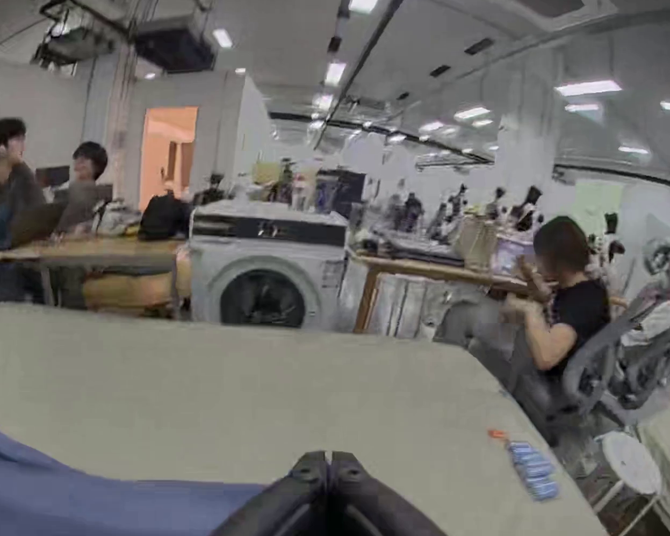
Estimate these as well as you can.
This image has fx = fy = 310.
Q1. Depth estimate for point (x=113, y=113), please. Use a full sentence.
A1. From the lens, point (x=113, y=113) is about 426.5 cm away.

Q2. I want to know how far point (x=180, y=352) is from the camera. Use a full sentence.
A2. Point (x=180, y=352) lies at roughly 66.8 cm from the camera.

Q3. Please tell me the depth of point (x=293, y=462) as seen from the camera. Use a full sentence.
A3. The camera sees point (x=293, y=462) at a depth of 41.2 cm.

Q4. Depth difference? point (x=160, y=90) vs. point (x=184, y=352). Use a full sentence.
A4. Depth-wise, point (x=160, y=90) exceeds point (x=184, y=352) by 410.1 cm.

